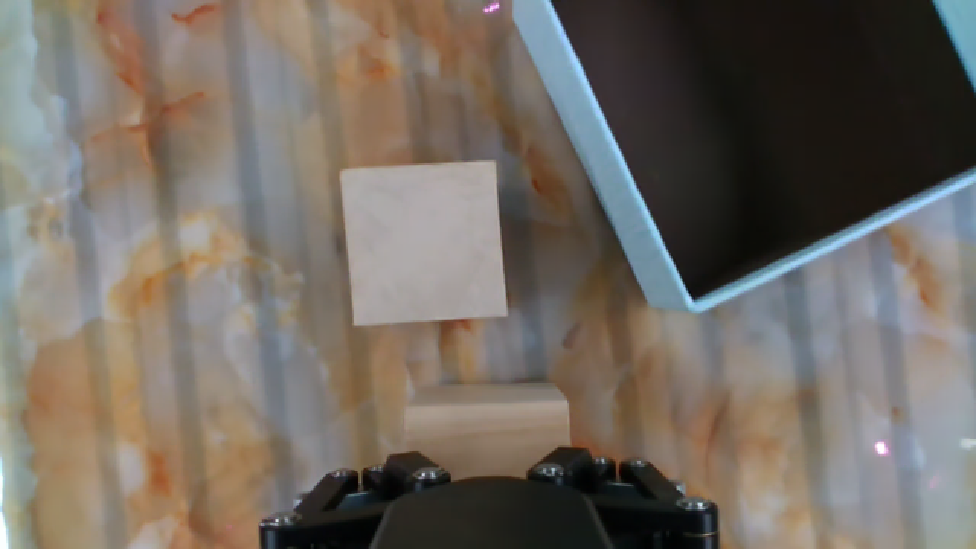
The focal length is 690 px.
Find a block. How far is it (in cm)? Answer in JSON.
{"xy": [418, 208], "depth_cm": 25.4}
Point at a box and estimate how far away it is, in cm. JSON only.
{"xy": [717, 113], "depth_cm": 28.5}
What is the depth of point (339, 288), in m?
0.31
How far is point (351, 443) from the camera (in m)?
0.31
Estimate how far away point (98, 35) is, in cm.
31.6
